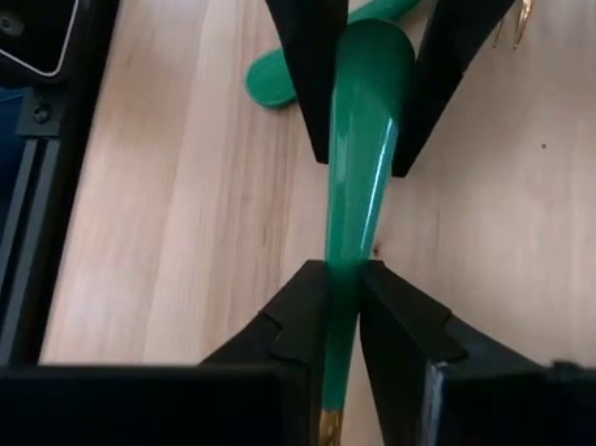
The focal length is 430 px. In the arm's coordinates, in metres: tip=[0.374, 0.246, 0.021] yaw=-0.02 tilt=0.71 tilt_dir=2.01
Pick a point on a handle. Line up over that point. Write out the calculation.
Handle: at (342, 237)
Going straight down, the gripper lands at: (361, 288)
Offset right in the picture ~ 0.003 m
Offset up in the picture ~ 0.009 m
Picture right, in the arm's axes = (cos(yaw), sin(yaw)) = (cos(-0.02), sin(-0.02)) = (1.000, -0.020)
Picture up, in the arm's axes = (-sin(yaw), cos(yaw)) = (0.020, 1.000)
Move = offset right * picture right + offset up * picture up = 0.003 * (1.000, -0.020) + 0.009 * (0.020, 1.000) = (0.003, 0.009) m
New position = tip + move = (0.374, 0.246) + (0.003, 0.009) = (0.377, 0.255) m
Distance to move = sqrt(0.003**2 + 0.009**2) = 0.009 m
Lined up already (within 0.02 m)? 0.009 < 0.02, so yes
